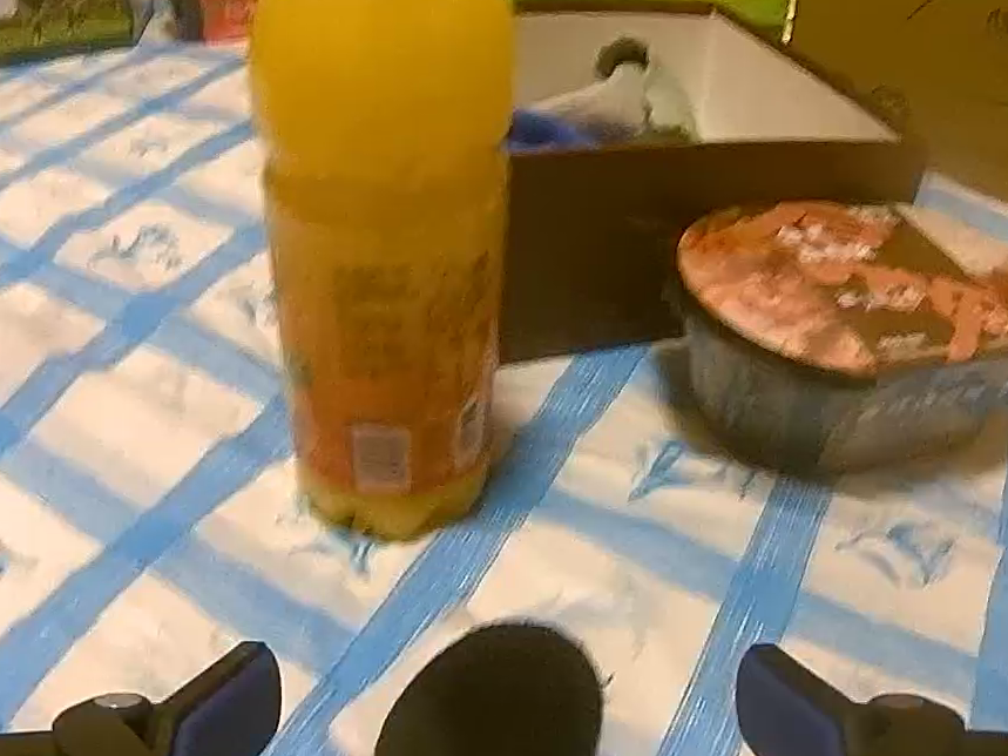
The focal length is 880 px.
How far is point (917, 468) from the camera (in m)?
0.41
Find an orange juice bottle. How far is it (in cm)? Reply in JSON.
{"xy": [383, 171], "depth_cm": 25.6}
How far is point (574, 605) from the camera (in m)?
0.34
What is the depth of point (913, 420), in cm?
37.4
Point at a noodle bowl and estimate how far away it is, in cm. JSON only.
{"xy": [866, 329], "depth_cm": 34.2}
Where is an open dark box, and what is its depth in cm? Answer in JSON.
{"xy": [610, 240], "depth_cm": 40.2}
